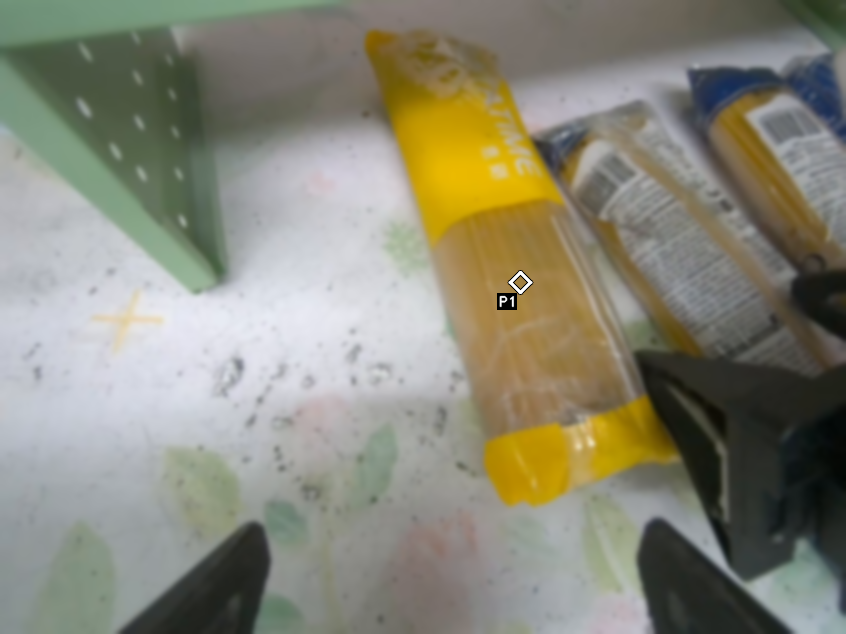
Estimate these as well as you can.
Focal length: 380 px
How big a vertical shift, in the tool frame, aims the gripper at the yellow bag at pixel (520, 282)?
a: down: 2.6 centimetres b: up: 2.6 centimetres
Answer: b
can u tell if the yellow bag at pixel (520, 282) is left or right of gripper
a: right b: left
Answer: a
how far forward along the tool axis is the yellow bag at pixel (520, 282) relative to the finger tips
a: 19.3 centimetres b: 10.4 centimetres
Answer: b
